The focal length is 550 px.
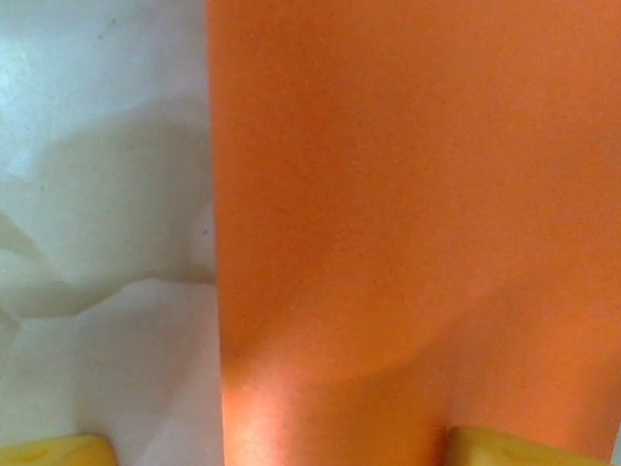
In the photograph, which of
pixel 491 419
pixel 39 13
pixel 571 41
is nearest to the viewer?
pixel 39 13

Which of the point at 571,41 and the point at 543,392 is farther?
the point at 543,392

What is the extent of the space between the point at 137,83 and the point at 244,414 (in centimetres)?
5.4

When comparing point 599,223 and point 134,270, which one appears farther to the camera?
point 599,223

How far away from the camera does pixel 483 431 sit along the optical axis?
0.09 meters

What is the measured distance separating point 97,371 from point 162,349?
0.41 inches

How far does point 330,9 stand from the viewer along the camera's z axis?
0.230 feet

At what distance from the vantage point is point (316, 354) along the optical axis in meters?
0.09

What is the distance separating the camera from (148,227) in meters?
0.08

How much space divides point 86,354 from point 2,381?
0.042 ft

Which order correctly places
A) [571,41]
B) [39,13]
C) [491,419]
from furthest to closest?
[491,419], [571,41], [39,13]

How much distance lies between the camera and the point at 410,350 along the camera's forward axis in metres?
0.09

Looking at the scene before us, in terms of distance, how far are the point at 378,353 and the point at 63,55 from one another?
0.203ft

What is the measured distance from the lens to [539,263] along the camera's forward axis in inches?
3.82

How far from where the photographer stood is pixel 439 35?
7.6 centimetres

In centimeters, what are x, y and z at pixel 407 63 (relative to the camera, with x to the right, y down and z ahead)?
(1.3, -2.3, 7.6)

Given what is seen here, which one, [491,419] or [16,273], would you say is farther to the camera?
[491,419]

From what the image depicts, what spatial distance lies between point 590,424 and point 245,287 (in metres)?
0.09

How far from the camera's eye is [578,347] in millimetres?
108

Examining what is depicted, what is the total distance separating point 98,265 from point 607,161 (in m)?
0.08

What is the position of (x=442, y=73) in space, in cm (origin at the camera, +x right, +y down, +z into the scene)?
(1.8, -2.2, 7.8)

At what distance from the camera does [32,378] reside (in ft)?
0.26

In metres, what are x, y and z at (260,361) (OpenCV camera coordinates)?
(-0.008, 0.020, 0.085)
